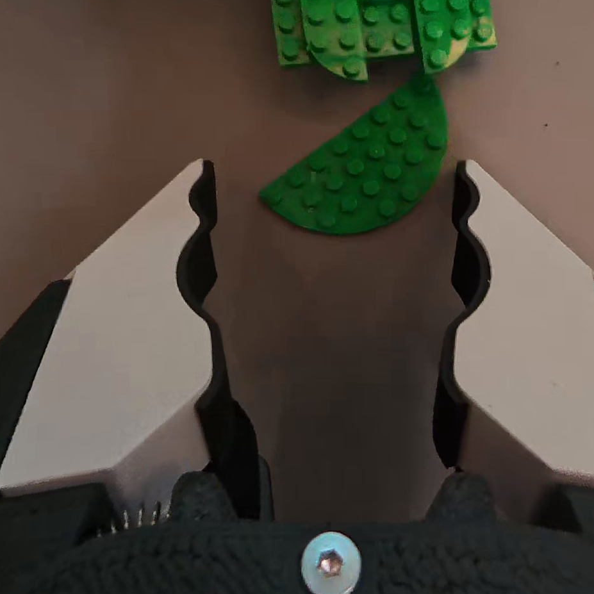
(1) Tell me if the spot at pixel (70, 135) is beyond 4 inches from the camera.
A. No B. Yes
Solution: B
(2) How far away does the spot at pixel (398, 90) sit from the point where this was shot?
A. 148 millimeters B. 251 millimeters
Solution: A
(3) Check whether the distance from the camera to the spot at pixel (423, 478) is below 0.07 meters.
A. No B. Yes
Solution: A
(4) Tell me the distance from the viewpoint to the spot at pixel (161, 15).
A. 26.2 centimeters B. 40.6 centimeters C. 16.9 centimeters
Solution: C
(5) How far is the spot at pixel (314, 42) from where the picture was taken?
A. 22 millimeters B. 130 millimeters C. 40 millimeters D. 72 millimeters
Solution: B
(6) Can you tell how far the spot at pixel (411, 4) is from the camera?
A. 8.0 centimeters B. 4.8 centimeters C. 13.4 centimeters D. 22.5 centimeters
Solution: C
